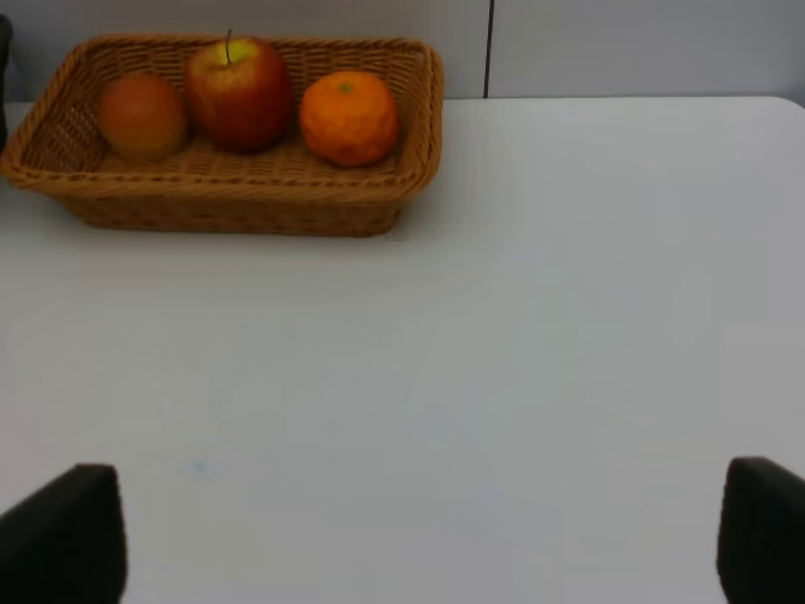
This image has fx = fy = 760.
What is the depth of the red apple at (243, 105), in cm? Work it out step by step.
Real size ≈ 8.3 cm
Edge pixels: (222, 40), (258, 148)
Size in pixels = √((258 − 222)² + (148 − 40)²) = 114 px
Distance = focal length × real size / size in pixels = 760 × 8.3 / 114 = 55.3 cm
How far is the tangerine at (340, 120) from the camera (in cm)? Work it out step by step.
Real size ≈ 7.4 cm
Edge pixels: (301, 128), (396, 109)
Size in pixels = √((396 − 301)² + (128 − 109)²) = 97 px
Distance = focal length × real size / size in pixels = 760 × 7.4 / 97 = 58.0 cm
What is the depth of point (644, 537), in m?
0.41
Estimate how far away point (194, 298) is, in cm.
52.2
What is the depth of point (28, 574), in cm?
9.3
